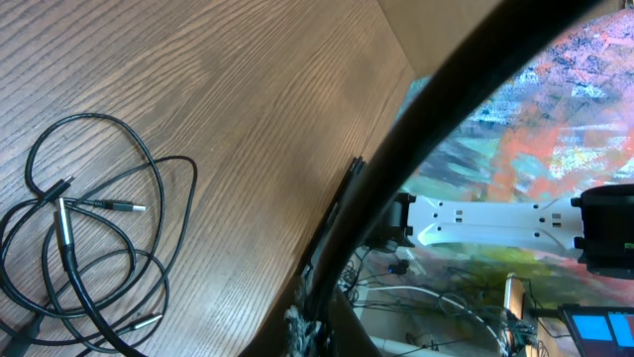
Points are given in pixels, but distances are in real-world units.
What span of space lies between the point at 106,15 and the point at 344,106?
42.3 cm

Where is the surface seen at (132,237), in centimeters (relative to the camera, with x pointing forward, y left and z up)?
(36.2, 21.1, -6.6)

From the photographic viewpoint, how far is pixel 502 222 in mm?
392

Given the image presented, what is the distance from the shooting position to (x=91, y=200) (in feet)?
1.107

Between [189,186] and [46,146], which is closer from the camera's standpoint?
[46,146]

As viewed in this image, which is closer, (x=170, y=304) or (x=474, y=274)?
(x=170, y=304)

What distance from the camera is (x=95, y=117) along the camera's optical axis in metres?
0.349

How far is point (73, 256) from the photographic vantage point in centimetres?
32.1

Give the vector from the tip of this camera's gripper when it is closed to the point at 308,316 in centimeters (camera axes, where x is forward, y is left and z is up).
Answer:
(-2.0, 0.1, 0.1)

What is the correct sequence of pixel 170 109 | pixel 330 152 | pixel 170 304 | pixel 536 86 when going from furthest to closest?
pixel 536 86
pixel 330 152
pixel 170 109
pixel 170 304

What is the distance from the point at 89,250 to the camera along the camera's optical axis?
332 mm

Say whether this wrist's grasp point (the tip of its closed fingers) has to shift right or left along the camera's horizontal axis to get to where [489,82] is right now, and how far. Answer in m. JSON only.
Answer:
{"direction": "right", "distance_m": 0.025}

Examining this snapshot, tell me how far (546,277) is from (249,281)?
4.749 feet

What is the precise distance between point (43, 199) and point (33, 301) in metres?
0.095

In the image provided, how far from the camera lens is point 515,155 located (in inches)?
39.22

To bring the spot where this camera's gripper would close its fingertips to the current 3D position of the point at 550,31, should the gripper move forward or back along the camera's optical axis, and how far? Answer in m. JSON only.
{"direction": "back", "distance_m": 0.055}

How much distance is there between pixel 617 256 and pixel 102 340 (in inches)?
21.35

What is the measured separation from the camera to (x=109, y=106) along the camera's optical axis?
36.0 centimetres

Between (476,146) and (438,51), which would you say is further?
(476,146)

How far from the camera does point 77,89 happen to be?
340 millimetres

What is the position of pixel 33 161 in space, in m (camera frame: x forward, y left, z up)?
(0.309, 0.276, 0.017)

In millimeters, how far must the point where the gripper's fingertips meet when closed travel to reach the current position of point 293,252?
443

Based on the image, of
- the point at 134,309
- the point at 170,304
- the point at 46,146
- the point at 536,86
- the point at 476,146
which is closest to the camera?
the point at 46,146

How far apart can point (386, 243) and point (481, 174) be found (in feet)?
2.681

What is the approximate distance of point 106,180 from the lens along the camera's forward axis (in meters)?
0.350

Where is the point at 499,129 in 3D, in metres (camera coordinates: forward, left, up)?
(0.957, -0.543, 0.149)

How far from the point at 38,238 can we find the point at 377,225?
0.382 meters
